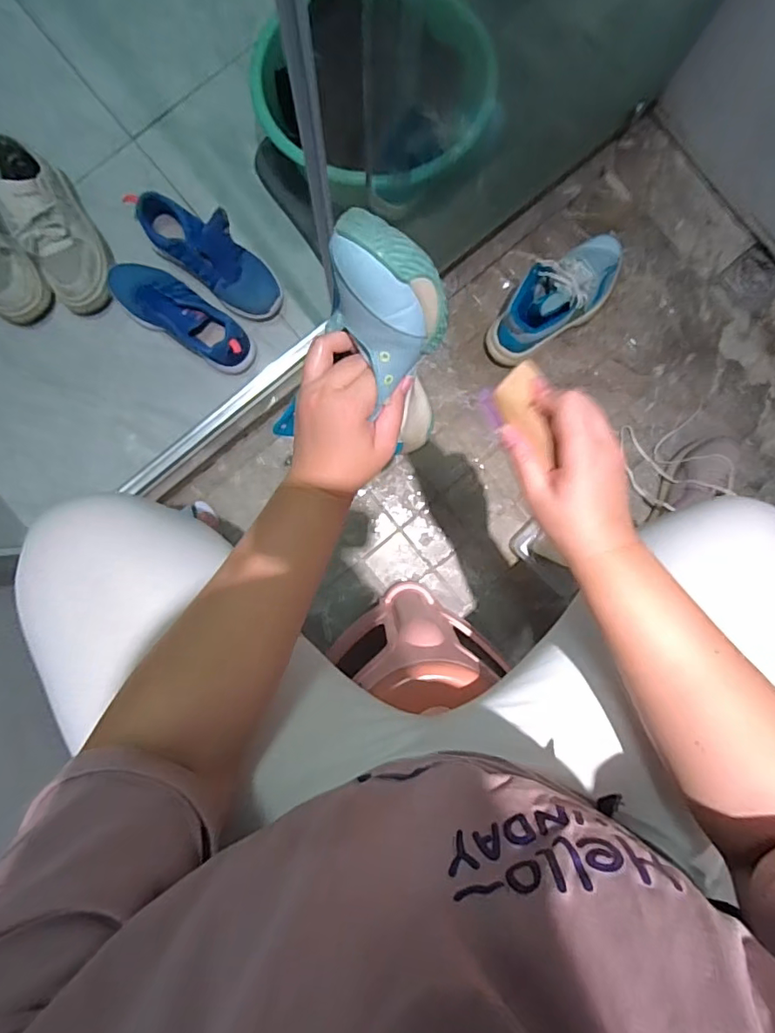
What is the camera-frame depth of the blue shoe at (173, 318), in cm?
90.9
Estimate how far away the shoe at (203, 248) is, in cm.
89.0
